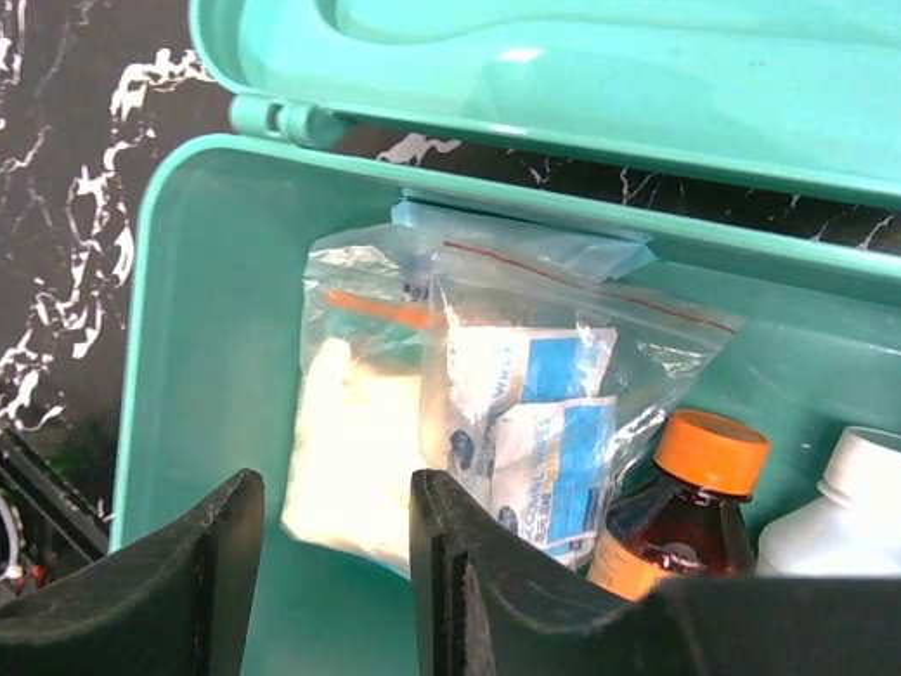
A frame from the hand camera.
Along where the gripper points, the separation between its tips and the medicine kit @ (754, 85) is 3.5 cm.
Comparing the orange cap @ (707, 449) with the white bottle @ (862, 529), the fingertips are nearer to the orange cap.
The left/right displacement of the medicine kit @ (754, 85) relative to the tool tip is 7.6 cm to the right.
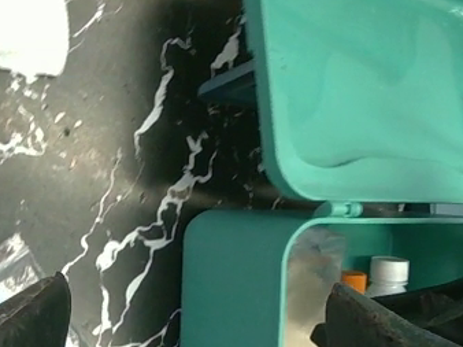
Along where the gripper points, the separation between its tips and the white bottle @ (389, 272) is 16.0 cm.
The left/right displacement of the white bottle @ (389, 272) relative to the tool tip is 14.8 cm to the right.
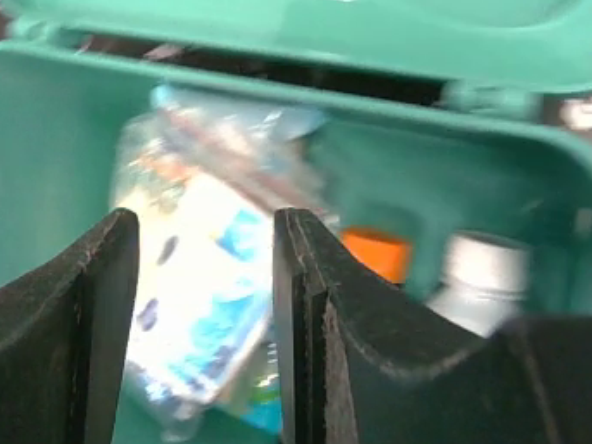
Along where the gripper points, the separation between its tips and the white bottle @ (484, 289) is 3.2 cm.
The left/right displacement of the white bottle @ (484, 289) relative to the tool tip is 9.7 cm to the right.
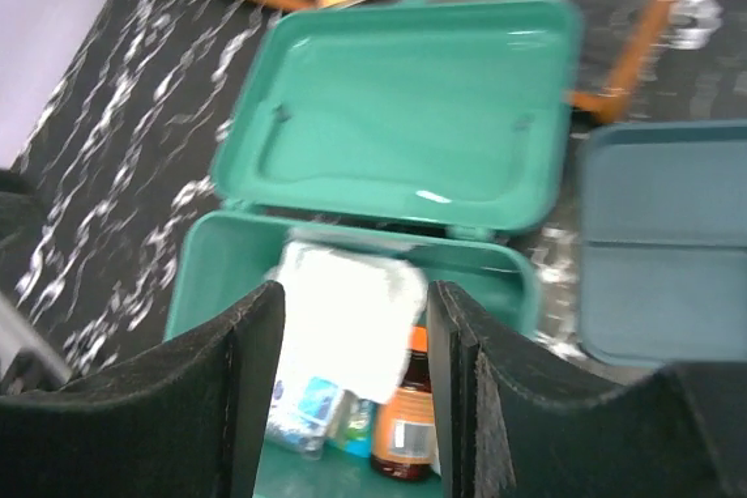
Along where the gripper points, the separation between its tips and the brown bottle @ (402, 435) is 2.8 cm.
The left/right displacement of the brown bottle @ (402, 435) relative to the tool tip is 2.2 cm to the right.
